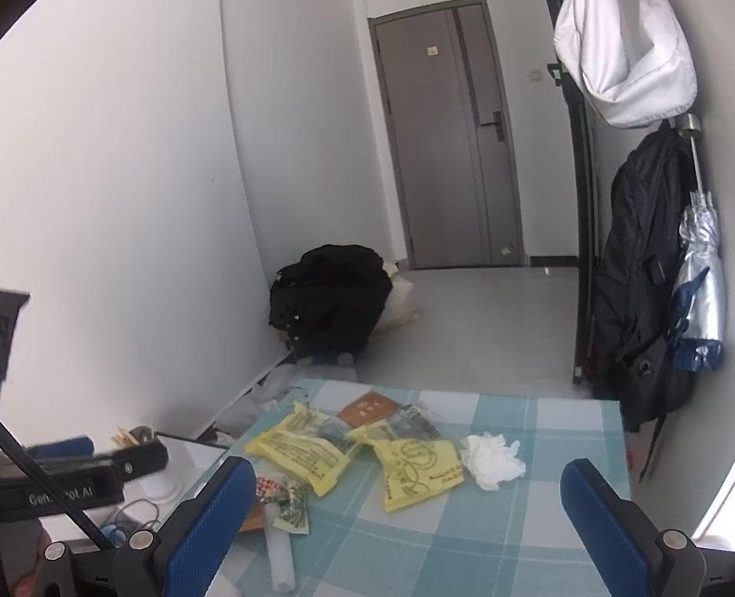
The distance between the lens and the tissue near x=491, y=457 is 0.285m.
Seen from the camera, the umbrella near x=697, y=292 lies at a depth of 0.295m.
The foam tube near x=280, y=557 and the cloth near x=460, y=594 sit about 0.150m from each other.
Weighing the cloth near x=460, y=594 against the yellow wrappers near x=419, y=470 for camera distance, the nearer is the cloth.
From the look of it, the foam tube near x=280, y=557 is 0.240m from the camera.
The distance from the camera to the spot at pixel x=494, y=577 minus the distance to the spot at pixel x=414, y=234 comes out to -2.455m.
